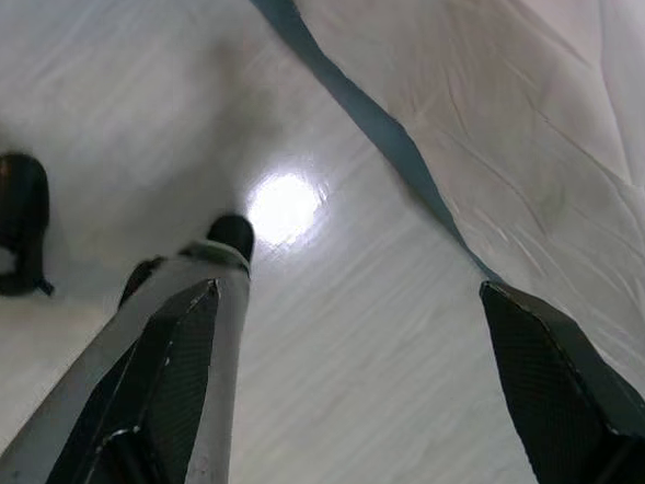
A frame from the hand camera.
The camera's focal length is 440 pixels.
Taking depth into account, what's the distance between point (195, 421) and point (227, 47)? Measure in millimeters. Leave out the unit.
554
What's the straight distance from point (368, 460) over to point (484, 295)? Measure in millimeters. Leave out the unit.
684
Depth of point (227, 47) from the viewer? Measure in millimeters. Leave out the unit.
560
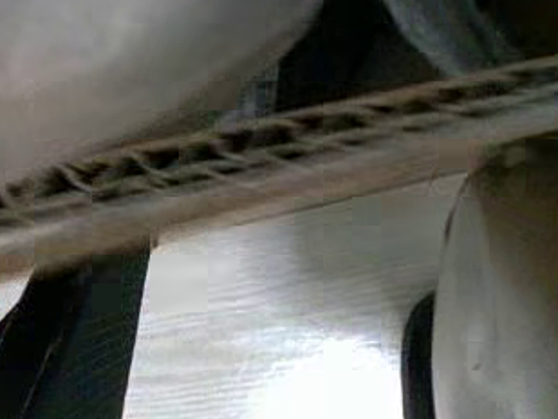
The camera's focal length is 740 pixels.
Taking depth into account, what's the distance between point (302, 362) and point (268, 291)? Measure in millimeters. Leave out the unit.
56
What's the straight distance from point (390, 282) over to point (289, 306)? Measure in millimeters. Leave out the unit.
74
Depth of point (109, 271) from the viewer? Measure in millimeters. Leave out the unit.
88
